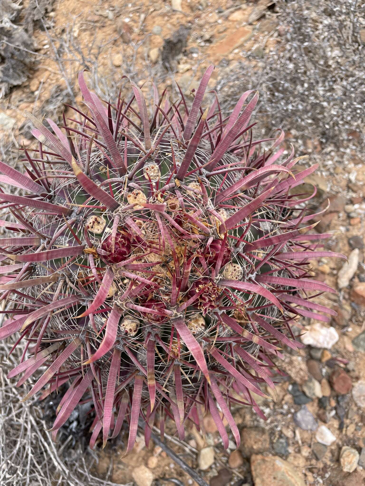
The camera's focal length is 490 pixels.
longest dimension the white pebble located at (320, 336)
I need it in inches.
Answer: About 1.8 in.
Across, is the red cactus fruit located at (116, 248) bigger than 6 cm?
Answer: No.
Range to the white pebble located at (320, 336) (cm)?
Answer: About 63.2 cm.
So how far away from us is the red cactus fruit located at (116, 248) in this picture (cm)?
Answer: About 37.4 cm.
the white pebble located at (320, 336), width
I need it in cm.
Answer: About 3.1 cm.
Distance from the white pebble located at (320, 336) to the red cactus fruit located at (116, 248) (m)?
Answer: About 0.363 m.
